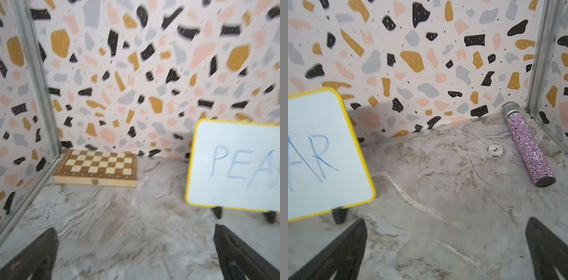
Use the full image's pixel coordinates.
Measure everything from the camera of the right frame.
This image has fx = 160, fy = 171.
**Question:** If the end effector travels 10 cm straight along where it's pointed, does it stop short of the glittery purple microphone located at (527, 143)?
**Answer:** yes

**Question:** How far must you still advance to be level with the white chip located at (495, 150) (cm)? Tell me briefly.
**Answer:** About 27.3 cm.

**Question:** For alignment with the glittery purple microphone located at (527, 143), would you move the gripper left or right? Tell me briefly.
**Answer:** My answer: right.

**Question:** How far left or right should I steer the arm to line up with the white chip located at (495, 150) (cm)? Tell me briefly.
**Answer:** It's 11.5 cm to the right.

